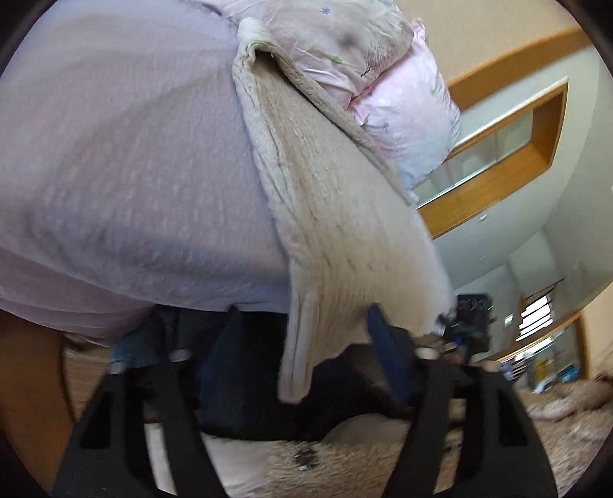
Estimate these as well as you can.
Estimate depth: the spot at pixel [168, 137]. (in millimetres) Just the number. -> 72
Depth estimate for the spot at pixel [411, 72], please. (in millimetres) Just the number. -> 417
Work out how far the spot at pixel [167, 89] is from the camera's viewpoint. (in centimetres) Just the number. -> 7.8
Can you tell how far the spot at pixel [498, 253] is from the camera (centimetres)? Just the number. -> 225.7
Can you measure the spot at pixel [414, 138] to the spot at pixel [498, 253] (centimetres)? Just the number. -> 277.8
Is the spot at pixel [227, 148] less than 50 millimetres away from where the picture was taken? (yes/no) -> no
